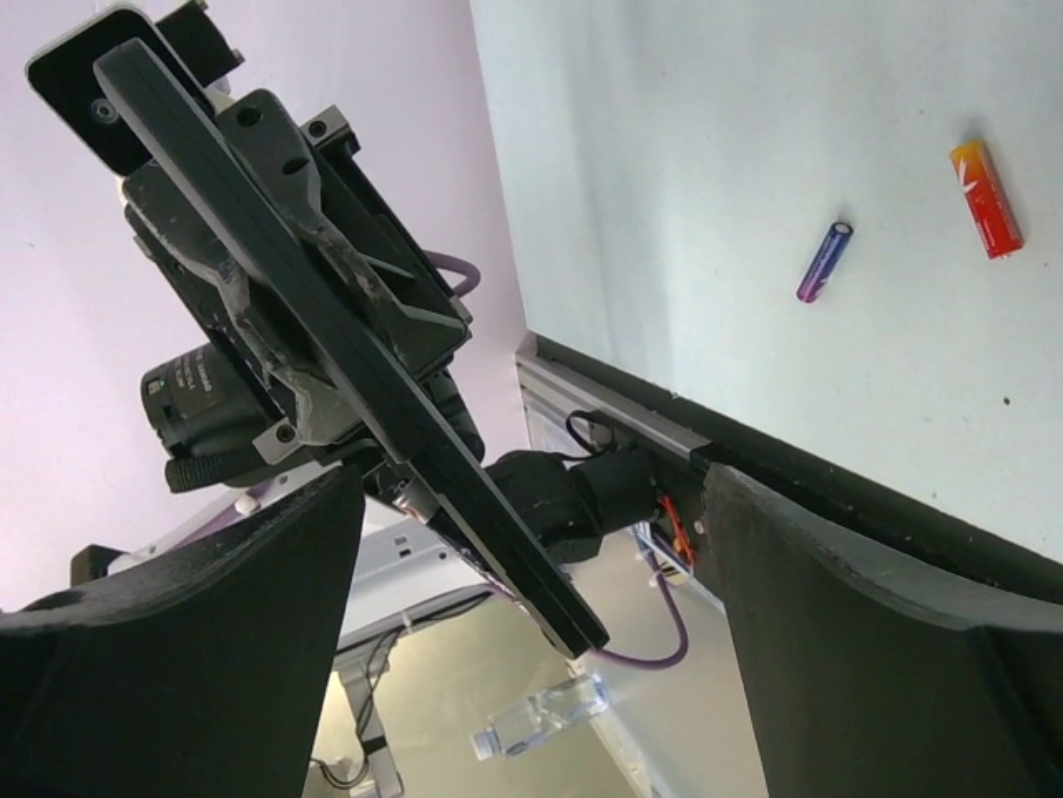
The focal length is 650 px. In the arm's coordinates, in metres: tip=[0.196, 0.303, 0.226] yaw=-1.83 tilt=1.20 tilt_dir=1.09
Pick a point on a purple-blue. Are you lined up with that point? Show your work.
Purple-blue: at (824, 261)
Where the gripper would land if it went straight down: (533, 476)
Error right in the image ≈ -0.113 m, after correcting for the viewing angle (in raw pixels, the point is right of the landing spot)
Error up in the image ≈ -0.035 m, after correcting for the viewing angle (in raw pixels, the point is above the landing spot)
Image right, in the arm's axes = (cos(yaw), sin(yaw)) = (cos(-1.83), sin(-1.83)) = (-0.256, -0.967)
Image up, in the arm's axes = (-sin(yaw), cos(yaw)) = (0.967, -0.256)
Move = error right × image right + error up × image up = -0.113 × (-0.256, -0.967) + (-0.035) × (0.967, -0.256) = (-0.005, 0.118) m
Target = tip + move = (0.196, 0.303) + (-0.005, 0.118) = (0.191, 0.421) m
Distance to move = √((-0.005)² + 0.118²) = 0.118 m
Lined up (within 0.02 m)? 0.118 ≥ 0.02, so no
